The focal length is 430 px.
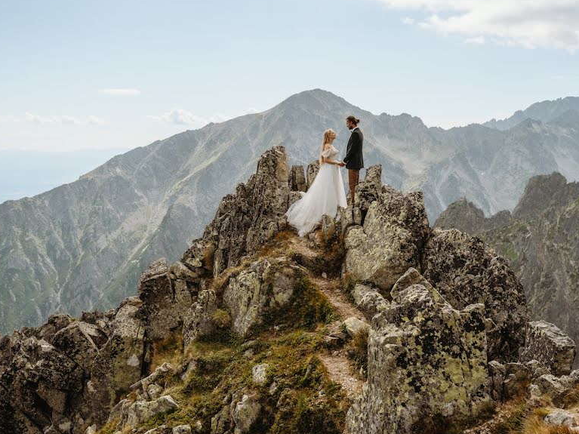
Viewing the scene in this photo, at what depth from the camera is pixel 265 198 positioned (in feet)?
114

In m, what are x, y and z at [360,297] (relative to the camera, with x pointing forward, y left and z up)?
(19.97, -3.30, -3.76)

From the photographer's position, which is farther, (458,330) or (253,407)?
(253,407)

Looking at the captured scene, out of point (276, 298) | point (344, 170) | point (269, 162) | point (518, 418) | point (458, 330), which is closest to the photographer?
point (518, 418)

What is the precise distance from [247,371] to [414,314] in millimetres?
7684

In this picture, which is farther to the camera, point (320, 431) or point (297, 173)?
point (297, 173)

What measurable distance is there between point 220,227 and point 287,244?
50.3ft

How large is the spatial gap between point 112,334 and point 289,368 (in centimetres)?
1773

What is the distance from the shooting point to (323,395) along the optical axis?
13.2 metres

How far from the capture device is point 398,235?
2179 centimetres

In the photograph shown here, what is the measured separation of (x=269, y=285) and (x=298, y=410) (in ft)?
27.4

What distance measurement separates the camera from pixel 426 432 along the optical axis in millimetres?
9762

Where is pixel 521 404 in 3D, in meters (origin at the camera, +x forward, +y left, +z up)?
(9.84, -5.31, -4.31)

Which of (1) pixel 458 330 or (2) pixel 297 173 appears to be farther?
(2) pixel 297 173

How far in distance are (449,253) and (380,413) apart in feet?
39.4

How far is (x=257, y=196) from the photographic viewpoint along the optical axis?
123 feet

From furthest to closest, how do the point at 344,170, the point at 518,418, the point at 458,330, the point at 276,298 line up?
1. the point at 344,170
2. the point at 276,298
3. the point at 458,330
4. the point at 518,418

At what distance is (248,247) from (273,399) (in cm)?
1837

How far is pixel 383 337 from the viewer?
434 inches

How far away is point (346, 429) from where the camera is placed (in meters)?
11.4

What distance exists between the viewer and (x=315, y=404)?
510 inches

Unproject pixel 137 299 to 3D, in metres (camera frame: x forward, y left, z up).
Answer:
(31.10, 10.93, -5.93)

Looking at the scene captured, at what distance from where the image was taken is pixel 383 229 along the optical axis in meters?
22.7
